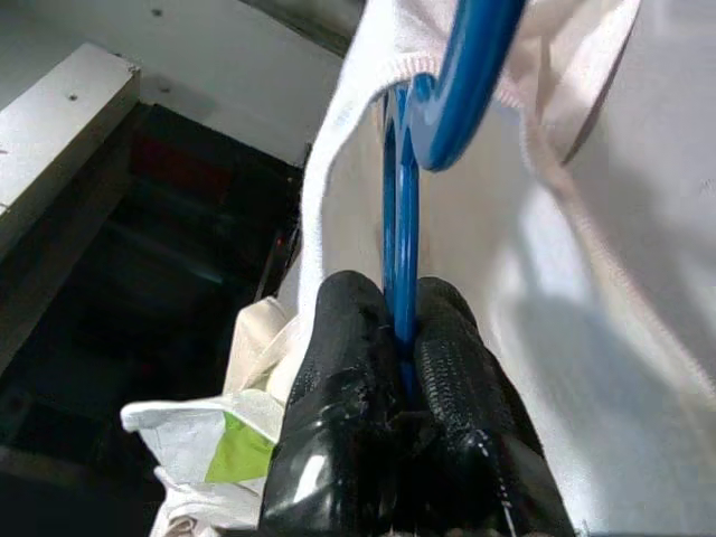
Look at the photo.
Looking at this photo, would you say the spot at pixel (426, 156) is nearer to the camera than the spot at pixel (573, 45)? True or false?
true
What depth does the camera see the spot at pixel (638, 54) at in centimeters?
20.3 cm
How long would a straight line from the spot at pixel (638, 54) to the spot at pixel (426, 156) be in centimeters?
20.1 cm
Camera distance of the spot at pixel (687, 93) in centimeters?
16.9 cm
